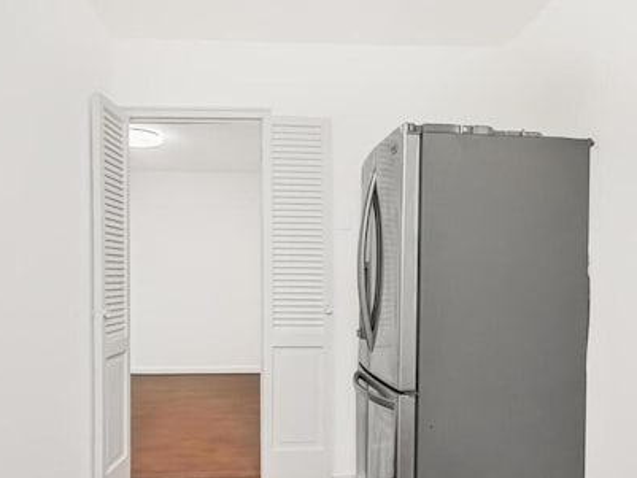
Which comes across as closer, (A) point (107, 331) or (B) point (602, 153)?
(B) point (602, 153)

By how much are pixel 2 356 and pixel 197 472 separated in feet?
7.41

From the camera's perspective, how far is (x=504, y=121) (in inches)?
165

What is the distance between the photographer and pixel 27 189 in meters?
2.72

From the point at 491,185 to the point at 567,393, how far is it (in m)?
0.89

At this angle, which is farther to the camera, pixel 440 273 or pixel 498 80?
pixel 498 80

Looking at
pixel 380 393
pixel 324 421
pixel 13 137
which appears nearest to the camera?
pixel 13 137

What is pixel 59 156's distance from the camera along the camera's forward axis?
3135 millimetres

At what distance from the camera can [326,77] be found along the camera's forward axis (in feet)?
13.9

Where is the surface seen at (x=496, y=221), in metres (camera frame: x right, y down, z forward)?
(0.70, -0.07, 2.94)

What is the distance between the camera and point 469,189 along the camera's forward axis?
115 inches

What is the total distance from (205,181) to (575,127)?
6.58m

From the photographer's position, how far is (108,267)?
378 cm

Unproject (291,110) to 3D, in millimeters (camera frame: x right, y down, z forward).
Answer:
(-142, -704, 4230)

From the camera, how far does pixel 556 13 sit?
3.44 m

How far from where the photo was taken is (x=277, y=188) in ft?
13.7

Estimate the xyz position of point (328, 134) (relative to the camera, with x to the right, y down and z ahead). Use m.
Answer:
(0.06, -0.57, 4.18)

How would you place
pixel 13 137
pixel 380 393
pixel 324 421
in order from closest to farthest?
pixel 13 137 < pixel 380 393 < pixel 324 421

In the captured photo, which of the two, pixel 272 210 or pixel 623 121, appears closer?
pixel 623 121

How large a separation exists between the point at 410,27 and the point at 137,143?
3755mm

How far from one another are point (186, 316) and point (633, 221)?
282 inches

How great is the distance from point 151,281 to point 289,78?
5.43 meters

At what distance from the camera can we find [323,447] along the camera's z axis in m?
4.11
